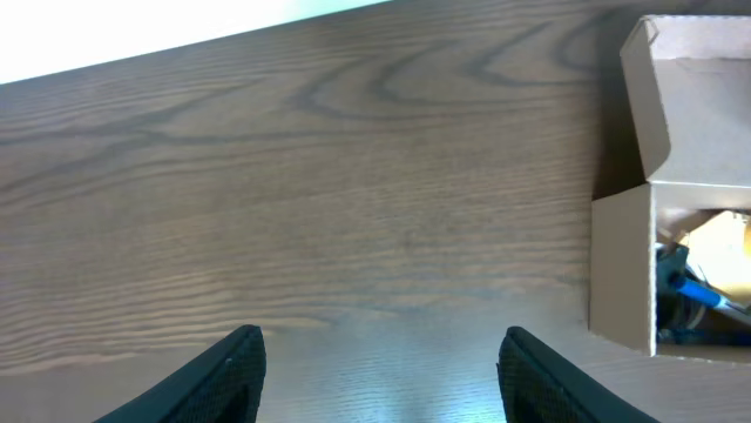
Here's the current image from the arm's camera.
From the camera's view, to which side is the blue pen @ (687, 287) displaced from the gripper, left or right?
Right.

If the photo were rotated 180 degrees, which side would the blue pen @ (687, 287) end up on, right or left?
Left.

